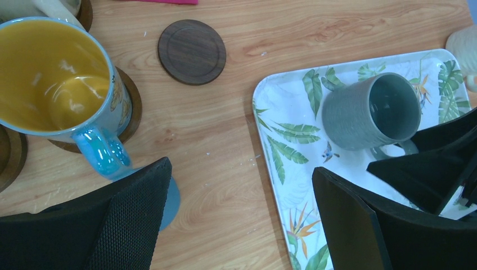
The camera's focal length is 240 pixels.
The dark brown coaster at column 14, row 145 stays put; if you carried the leaf-patterned tray at column 290, row 93 there, would you move it right or left across the image? Answer in JSON.
Answer:
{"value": "left"}
With respect to the picture, does the dark brown coaster at column 14, row 145 head down or up to reach the leaf-patterned tray at column 290, row 93? Answer in JSON.
Answer:
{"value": "up"}
Would the fingertips end up short of the dark brown coaster at column 14, row 145 if the gripper moved forward exactly 5 centimeters? Answer in JSON.
Answer:
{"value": true}
If someone dragged the dark brown coaster at column 14, row 145 to the leaf-patterned tray at column 290, row 93, would that drag bring the object closer to the camera or farther from it? Answer in JSON.
Answer:
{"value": "farther"}
